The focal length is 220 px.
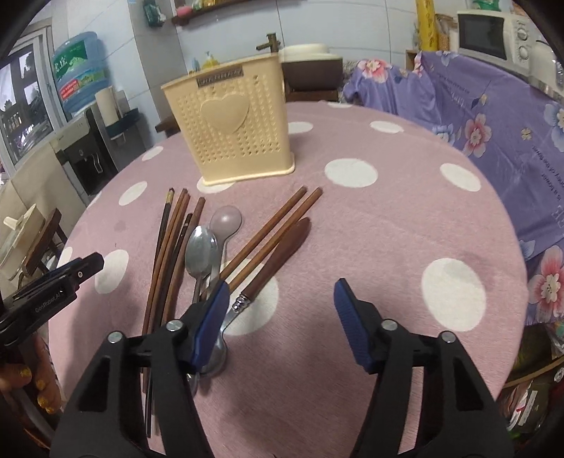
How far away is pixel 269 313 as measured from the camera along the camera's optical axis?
0.153 meters

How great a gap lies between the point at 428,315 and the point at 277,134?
0.786 ft

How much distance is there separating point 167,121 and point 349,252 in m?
0.949

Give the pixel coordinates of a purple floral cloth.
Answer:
(494, 116)

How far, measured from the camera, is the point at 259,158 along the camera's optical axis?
0.264m

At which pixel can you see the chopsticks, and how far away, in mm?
(172,247), 214 mm

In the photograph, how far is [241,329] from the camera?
0.478ft

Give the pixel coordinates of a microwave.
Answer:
(494, 35)

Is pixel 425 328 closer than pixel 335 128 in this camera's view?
Yes

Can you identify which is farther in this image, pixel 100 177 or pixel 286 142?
pixel 100 177

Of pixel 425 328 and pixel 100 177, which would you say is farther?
pixel 100 177

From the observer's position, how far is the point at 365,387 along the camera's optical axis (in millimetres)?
103

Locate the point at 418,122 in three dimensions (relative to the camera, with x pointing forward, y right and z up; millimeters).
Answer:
(639, 525, 404)

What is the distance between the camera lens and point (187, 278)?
0.609 feet

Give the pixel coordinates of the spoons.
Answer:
(202,250)

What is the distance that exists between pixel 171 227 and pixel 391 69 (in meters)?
0.836

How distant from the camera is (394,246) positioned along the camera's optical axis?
0.174 meters

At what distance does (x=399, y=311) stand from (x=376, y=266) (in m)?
0.043

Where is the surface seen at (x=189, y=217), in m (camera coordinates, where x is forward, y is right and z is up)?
(0.239, -0.108, 0.012)

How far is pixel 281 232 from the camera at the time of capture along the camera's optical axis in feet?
0.659

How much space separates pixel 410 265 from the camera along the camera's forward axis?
159 mm

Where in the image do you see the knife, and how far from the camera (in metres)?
[278, 253], 0.181 metres
